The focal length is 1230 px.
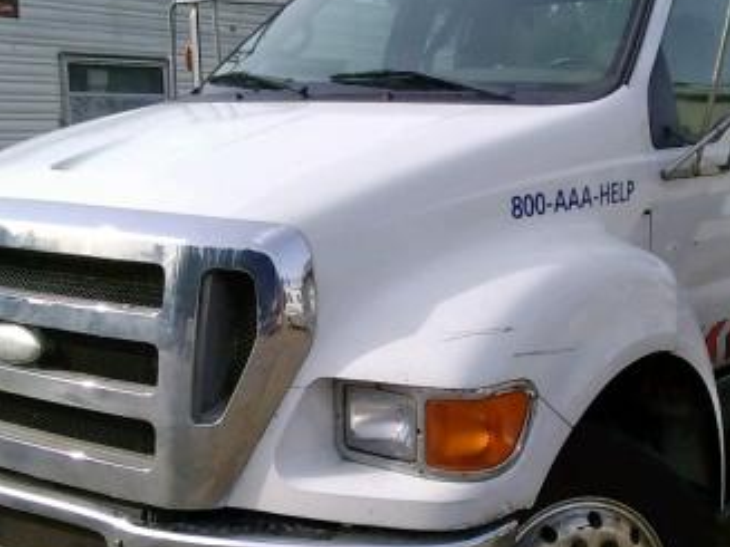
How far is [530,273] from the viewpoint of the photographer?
10.1ft

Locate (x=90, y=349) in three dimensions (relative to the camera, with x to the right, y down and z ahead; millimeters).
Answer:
(-656, 184, 3009)

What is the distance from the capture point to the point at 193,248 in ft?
9.21

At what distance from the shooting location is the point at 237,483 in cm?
283

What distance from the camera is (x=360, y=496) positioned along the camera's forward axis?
8.96ft

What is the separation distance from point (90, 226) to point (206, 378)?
1.61 ft

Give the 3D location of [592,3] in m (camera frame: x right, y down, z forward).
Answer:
(0.75, -0.88, 4.05)

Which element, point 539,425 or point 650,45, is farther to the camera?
point 650,45

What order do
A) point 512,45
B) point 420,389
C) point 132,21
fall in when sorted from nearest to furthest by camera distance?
point 420,389, point 512,45, point 132,21

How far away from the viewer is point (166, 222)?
9.55ft

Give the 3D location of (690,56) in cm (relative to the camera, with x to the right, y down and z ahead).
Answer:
(109, -73, 411)

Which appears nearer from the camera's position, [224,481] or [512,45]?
[224,481]

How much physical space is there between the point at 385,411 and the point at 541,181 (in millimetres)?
936

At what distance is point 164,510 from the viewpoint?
288 centimetres

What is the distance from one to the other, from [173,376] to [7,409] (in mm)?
670

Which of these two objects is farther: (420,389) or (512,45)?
(512,45)

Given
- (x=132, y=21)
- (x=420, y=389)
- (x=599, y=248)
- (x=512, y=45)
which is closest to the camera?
(x=420, y=389)

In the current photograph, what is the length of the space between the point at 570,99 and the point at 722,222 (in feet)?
2.91

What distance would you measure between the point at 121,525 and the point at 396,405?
2.27ft

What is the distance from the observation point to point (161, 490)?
2829mm

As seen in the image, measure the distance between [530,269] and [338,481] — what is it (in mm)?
762

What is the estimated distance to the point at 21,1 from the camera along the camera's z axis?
28.7 ft

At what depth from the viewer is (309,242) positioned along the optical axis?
9.48 ft
